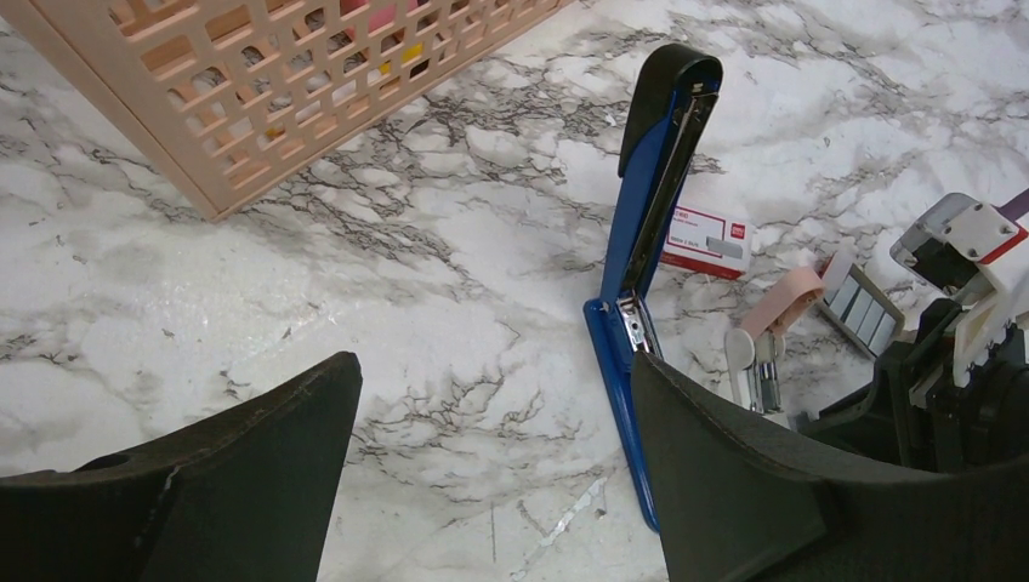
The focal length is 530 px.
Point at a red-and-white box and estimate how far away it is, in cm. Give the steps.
Position in the image: (709, 235)
Endpoints: (702, 271), (717, 213)
Size in the image = sqrt((717 - 702)^2 + (271 - 213)^2) = 60 px
Physical size ≈ 4.0 cm
Distance = focal length * physical size / size in the image = 530 * 4.0 / 60 = 35.3 cm
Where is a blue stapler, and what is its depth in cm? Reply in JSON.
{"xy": [680, 75], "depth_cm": 20.2}
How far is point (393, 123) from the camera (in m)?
0.309
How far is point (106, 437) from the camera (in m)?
0.248
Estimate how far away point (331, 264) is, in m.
0.288
